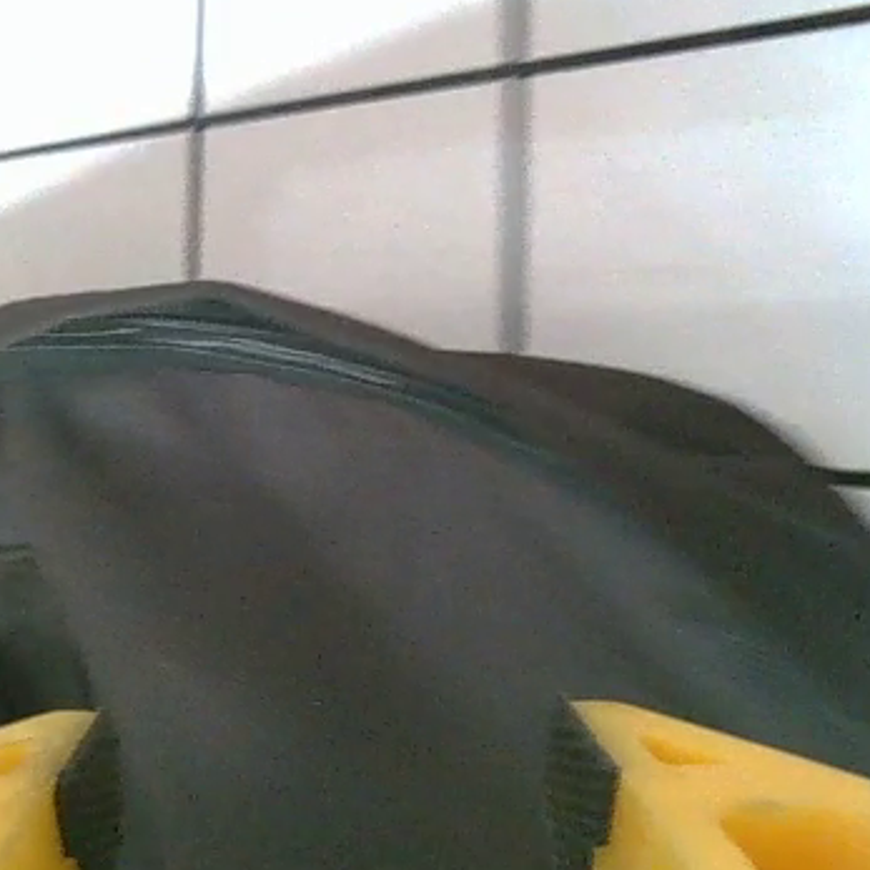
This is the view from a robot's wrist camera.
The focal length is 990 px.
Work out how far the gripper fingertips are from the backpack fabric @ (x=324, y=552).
99 millimetres
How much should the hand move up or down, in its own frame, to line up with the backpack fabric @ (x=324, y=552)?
41 millimetres down
